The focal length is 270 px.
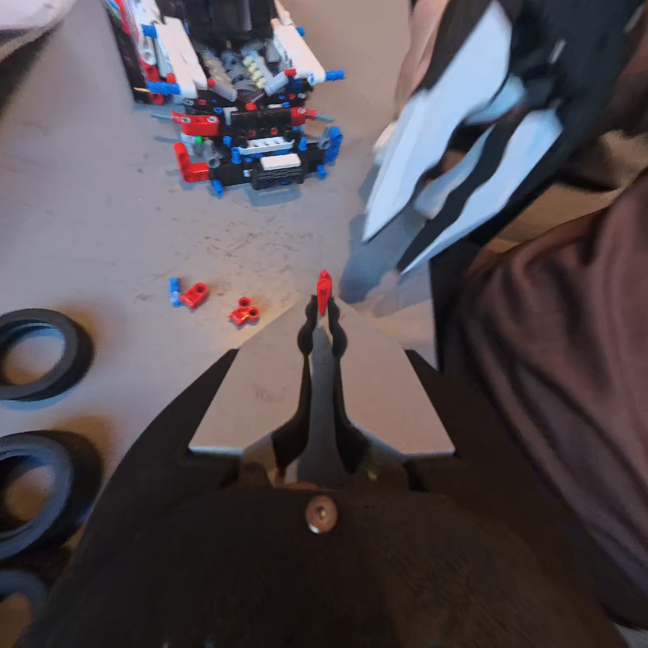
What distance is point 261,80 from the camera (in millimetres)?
189

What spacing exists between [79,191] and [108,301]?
78 mm

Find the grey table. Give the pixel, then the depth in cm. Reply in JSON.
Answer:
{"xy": [105, 227], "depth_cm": 16.4}

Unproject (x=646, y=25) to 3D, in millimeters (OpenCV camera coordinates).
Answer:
(216, -200, 183)

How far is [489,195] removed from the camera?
140mm

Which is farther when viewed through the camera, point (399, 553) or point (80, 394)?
point (80, 394)

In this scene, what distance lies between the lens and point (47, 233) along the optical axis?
0.155m

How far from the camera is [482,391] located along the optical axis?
21.9cm

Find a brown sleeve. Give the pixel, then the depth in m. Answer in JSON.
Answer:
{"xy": [543, 385], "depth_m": 0.183}

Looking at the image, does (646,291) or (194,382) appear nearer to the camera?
(194,382)

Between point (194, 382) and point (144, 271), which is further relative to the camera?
point (144, 271)

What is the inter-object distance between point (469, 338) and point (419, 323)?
7.7 centimetres

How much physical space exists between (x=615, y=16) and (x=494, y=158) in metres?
0.067

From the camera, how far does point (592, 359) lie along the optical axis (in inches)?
6.57

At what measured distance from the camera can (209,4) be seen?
15.9 cm

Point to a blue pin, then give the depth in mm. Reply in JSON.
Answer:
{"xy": [174, 291], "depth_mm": 155}

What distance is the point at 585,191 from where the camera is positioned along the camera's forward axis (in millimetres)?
331

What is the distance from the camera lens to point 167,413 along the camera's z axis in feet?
0.239

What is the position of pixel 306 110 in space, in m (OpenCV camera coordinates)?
(-0.013, -0.156, 0.198)

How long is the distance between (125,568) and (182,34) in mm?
252
